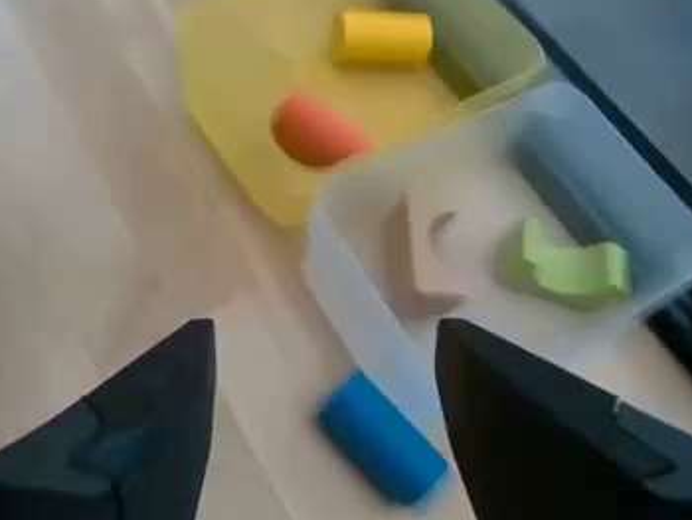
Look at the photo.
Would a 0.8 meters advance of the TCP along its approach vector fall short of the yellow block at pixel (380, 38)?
No.
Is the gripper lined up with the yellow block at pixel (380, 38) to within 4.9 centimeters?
No.
